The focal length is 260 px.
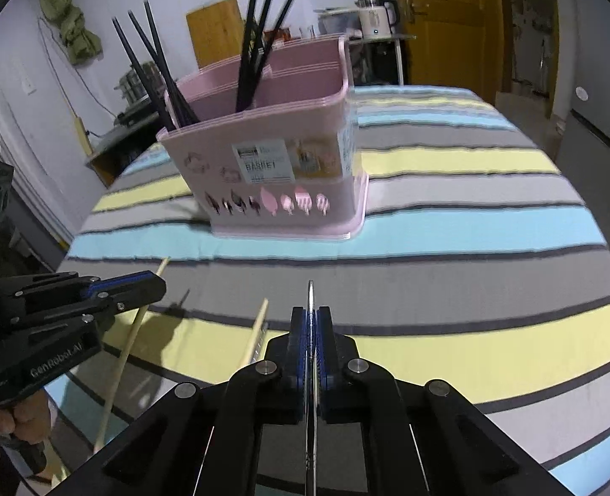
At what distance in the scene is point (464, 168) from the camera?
21.7 centimetres

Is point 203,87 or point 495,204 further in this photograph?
point 203,87

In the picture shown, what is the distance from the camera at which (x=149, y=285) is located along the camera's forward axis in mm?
146

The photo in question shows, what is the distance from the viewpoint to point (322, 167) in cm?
15.8

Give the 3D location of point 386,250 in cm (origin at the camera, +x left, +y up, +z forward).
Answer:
(-5.9, -0.2, 18.3)

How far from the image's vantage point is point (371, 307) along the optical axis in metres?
0.160

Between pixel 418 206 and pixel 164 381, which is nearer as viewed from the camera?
pixel 164 381

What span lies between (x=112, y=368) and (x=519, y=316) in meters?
0.322

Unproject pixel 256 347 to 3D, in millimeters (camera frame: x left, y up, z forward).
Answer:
(32, -65, 161)

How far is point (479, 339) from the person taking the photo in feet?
0.410

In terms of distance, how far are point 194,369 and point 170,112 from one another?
202 millimetres

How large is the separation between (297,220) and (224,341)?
106 millimetres

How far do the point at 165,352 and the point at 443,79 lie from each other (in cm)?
180.5

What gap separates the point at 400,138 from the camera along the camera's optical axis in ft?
0.894

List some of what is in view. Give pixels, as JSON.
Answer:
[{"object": "green cloth", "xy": [71, 30]}, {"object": "white electric kettle", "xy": [375, 17]}, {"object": "yellow door", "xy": [449, 26]}]

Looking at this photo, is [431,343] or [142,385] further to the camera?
[142,385]

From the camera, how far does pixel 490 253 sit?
0.155m

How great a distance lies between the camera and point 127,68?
101.9 centimetres
